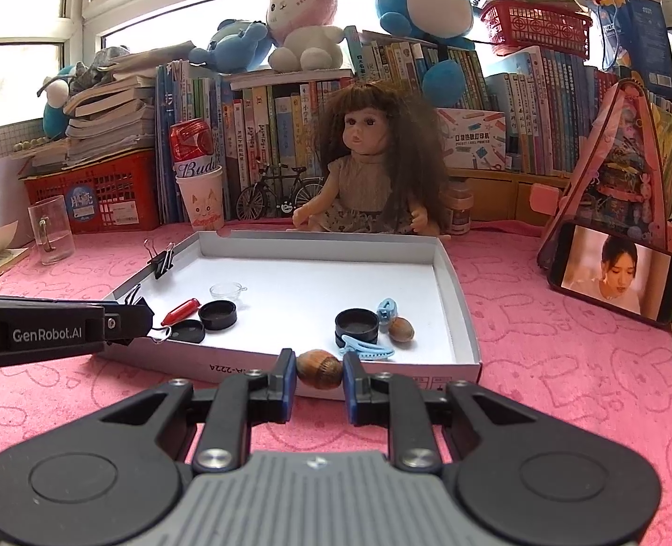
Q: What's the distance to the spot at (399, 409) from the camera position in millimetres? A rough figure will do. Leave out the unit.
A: 78
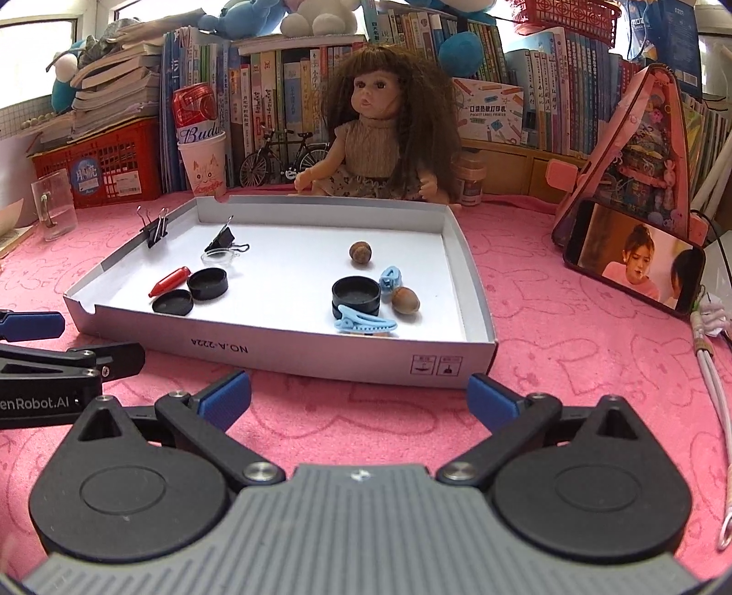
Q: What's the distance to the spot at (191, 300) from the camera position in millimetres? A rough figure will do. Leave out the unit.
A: 236
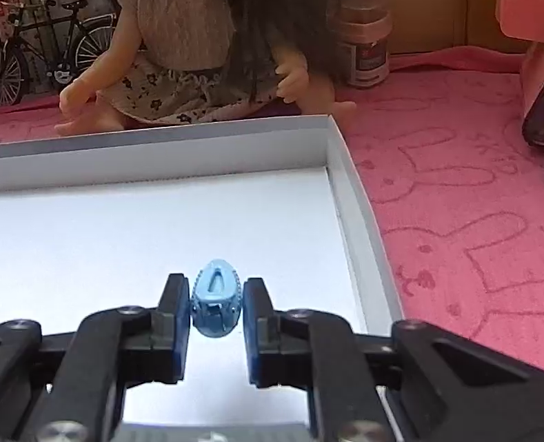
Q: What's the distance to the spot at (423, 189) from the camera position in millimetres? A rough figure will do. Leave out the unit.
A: 290
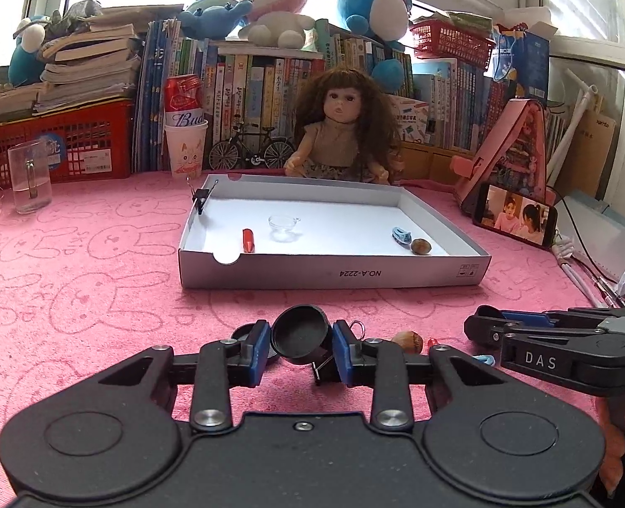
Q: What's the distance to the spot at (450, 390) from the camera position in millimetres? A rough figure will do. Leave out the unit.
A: 69
